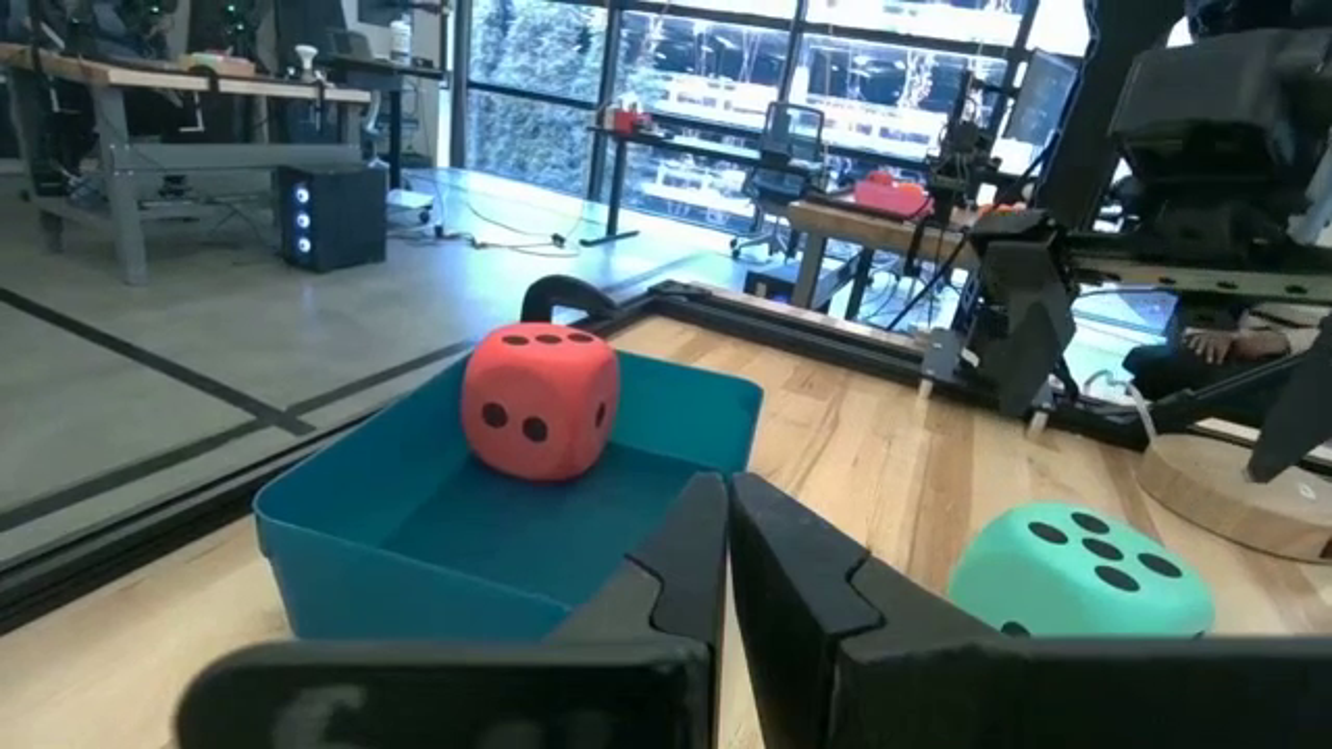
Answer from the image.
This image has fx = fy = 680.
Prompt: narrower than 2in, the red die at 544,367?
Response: No

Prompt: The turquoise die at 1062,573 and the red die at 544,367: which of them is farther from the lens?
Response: the red die

